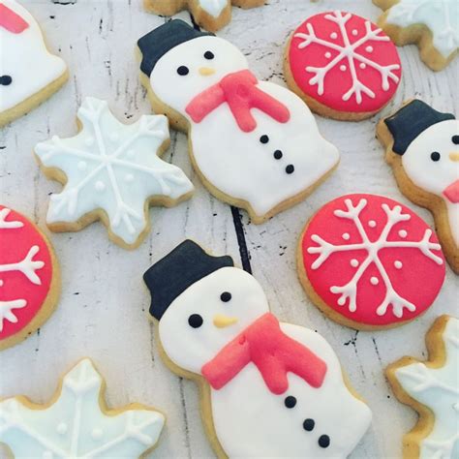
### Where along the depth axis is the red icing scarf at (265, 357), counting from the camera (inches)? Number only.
14.7

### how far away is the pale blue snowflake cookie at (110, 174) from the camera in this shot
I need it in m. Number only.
0.398

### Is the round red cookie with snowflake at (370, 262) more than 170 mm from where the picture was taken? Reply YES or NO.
YES

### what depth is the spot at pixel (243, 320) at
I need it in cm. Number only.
38.0

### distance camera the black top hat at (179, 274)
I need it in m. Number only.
0.386

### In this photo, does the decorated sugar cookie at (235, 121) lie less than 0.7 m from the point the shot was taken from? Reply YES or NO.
YES

